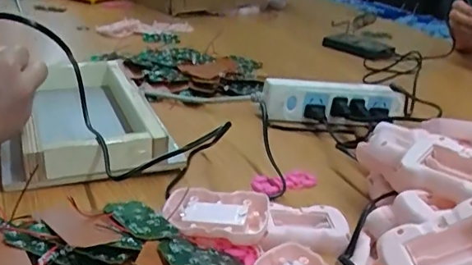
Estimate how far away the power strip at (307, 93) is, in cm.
66.2
